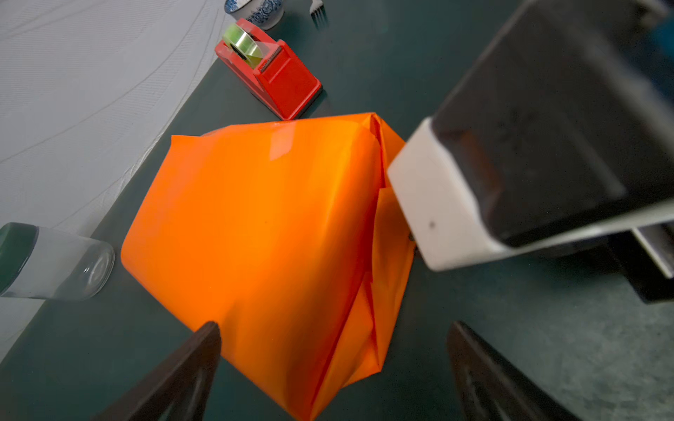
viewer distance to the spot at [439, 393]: 13.2 cm
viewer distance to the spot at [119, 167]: 44.9 cm
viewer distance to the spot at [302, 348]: 10.3 cm
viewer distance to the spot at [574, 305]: 12.0 cm
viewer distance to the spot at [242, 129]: 16.5 cm
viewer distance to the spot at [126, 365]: 26.0 cm
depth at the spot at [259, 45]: 26.6 cm
